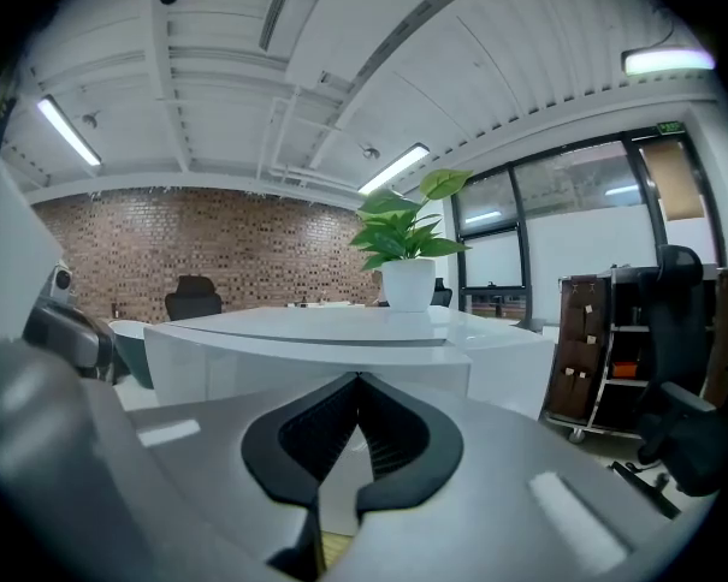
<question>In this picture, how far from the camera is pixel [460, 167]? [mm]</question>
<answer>2135 millimetres.</answer>
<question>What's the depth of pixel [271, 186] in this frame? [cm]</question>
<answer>230.8 centimetres.</answer>
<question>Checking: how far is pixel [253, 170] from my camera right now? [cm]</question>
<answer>227.8 centimetres.</answer>
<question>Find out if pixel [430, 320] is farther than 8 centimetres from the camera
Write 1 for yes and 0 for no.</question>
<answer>1</answer>
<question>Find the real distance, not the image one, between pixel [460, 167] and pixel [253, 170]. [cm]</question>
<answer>310.2 centimetres.</answer>
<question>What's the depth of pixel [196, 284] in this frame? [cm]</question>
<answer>119.5 centimetres.</answer>
